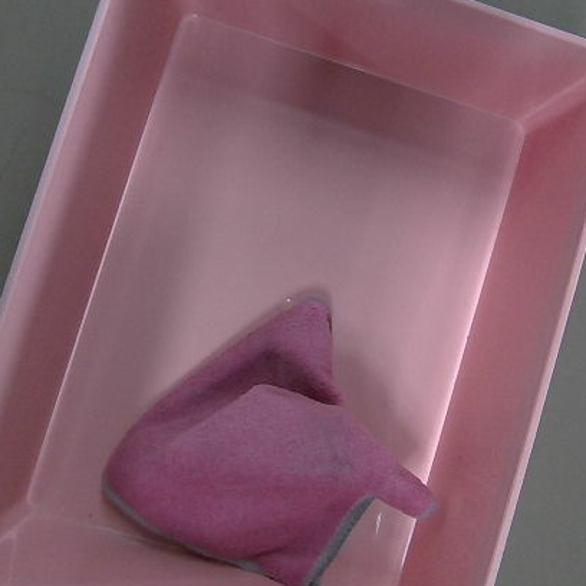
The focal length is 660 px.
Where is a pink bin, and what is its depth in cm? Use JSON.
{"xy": [295, 119], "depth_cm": 40.2}
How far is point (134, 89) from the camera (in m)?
0.361
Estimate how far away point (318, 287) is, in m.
0.401
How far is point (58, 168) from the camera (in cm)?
29.5
